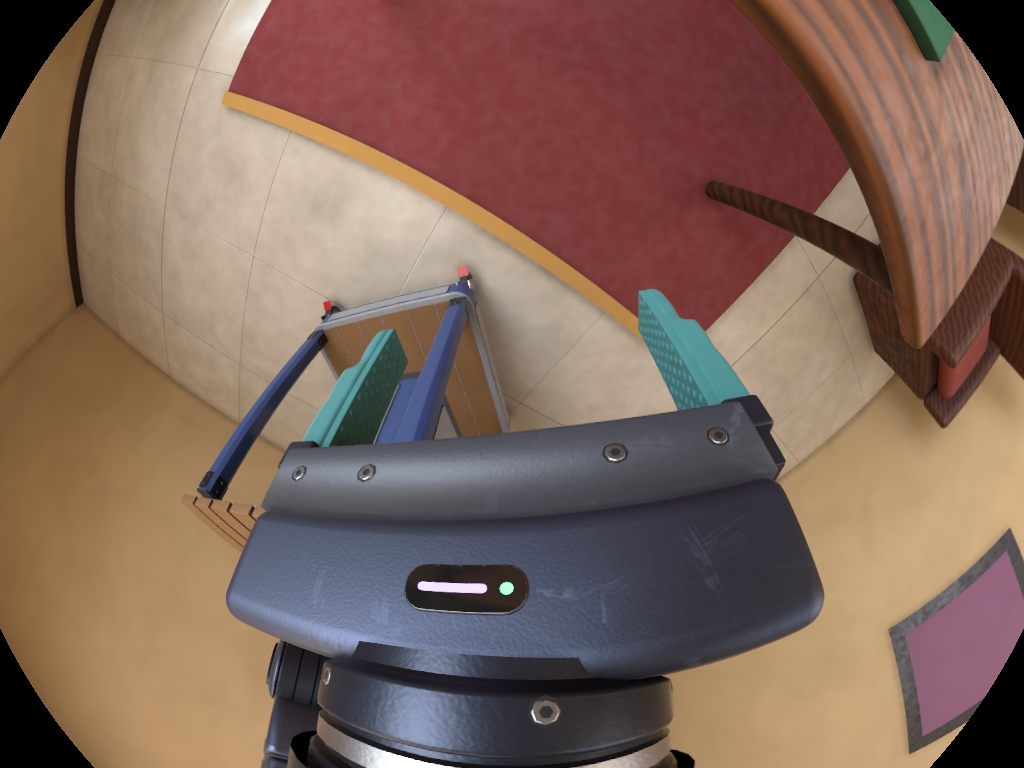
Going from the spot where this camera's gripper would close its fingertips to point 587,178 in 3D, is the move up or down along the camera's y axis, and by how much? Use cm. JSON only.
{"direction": "up", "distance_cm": 54.1}

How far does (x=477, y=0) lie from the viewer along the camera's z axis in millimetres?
479

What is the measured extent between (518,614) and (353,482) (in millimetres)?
44

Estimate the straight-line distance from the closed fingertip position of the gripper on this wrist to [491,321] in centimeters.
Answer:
99.7

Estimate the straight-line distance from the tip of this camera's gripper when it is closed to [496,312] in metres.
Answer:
0.980

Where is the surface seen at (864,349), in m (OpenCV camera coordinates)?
(1.810, -0.177, 1.078)

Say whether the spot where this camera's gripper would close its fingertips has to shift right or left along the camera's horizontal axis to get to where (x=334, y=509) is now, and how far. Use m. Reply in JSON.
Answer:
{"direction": "left", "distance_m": 0.037}

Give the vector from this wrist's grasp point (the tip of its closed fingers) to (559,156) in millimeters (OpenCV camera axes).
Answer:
(127, -588, 625)

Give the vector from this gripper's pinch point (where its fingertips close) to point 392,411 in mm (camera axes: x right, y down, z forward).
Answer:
(-217, 75, 441)

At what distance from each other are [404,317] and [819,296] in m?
1.569

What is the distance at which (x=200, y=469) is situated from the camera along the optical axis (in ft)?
4.005

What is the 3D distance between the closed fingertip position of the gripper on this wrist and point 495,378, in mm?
966

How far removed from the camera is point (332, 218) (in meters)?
0.896

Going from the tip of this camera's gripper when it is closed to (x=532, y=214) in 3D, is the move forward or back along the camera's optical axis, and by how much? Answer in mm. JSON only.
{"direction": "forward", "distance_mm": 735}

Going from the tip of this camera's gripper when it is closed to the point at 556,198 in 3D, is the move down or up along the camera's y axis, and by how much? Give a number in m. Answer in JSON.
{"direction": "up", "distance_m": 0.491}

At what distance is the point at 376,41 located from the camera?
541 mm

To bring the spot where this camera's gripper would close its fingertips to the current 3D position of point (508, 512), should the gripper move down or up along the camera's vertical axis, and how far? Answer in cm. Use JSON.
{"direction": "down", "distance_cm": 4.7}

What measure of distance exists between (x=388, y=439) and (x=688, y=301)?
1006 millimetres

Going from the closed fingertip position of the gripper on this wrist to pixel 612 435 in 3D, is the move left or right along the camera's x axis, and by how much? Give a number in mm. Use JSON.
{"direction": "right", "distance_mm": 18}

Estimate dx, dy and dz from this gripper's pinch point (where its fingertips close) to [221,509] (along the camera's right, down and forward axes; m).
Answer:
(-0.503, 0.242, 0.261)
